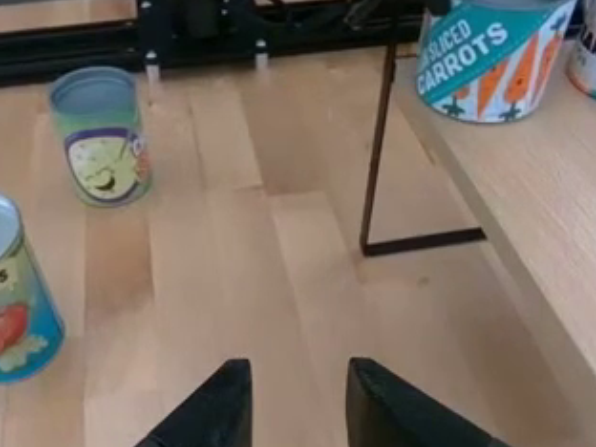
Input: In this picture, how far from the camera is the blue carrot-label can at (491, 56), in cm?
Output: ~29.5 centimetres
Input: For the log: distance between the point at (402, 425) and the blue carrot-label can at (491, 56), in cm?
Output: ~25.0 centimetres
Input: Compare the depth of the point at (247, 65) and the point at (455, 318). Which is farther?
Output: the point at (247, 65)
